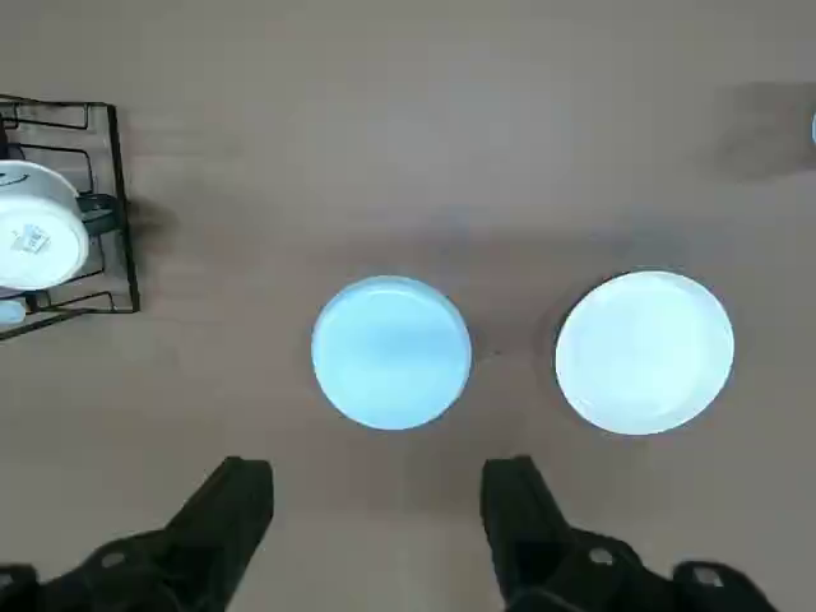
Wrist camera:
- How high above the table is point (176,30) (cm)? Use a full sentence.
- Point (176,30) is 0.0 cm above the table.
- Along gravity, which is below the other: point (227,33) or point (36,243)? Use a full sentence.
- The one that's lower is point (227,33).
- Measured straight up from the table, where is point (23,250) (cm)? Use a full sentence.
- Point (23,250) is 14.6 cm above the table.
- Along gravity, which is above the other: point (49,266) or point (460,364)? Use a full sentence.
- Of point (49,266) and point (460,364), point (49,266) is higher.
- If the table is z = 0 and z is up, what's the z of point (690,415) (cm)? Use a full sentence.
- Point (690,415) is 1.5 cm above the table.
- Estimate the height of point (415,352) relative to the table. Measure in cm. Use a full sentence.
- Point (415,352) is 2.5 cm above the table.
